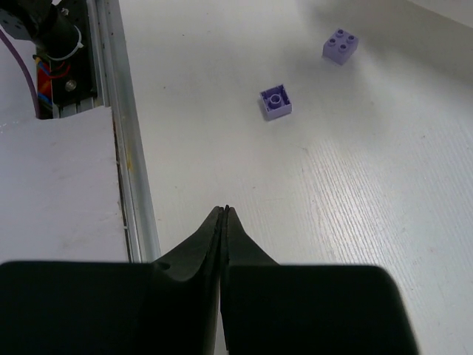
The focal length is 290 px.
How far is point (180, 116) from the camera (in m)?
0.404
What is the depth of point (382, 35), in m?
0.379
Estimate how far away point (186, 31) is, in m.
0.442
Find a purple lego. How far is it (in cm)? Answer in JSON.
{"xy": [342, 44], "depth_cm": 36.0}
